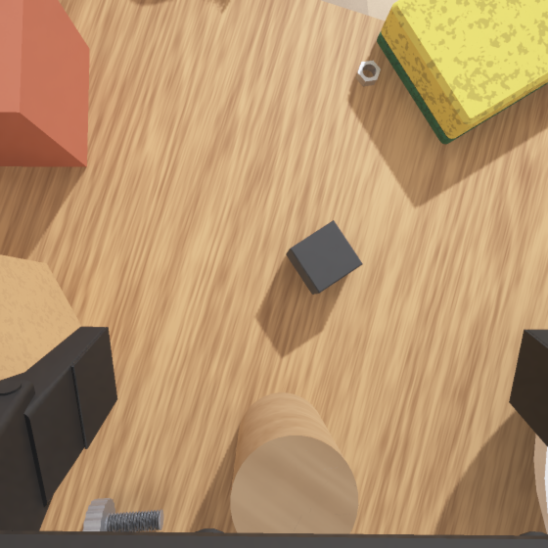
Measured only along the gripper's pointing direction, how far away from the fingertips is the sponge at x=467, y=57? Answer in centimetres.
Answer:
10.0cm
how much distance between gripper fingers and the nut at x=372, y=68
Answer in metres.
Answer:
0.155m
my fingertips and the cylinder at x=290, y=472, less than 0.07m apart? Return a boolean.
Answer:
True
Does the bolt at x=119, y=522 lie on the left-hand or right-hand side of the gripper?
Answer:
Left
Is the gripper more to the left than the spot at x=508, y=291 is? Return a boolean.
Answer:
True
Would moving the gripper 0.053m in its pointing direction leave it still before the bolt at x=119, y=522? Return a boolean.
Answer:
False
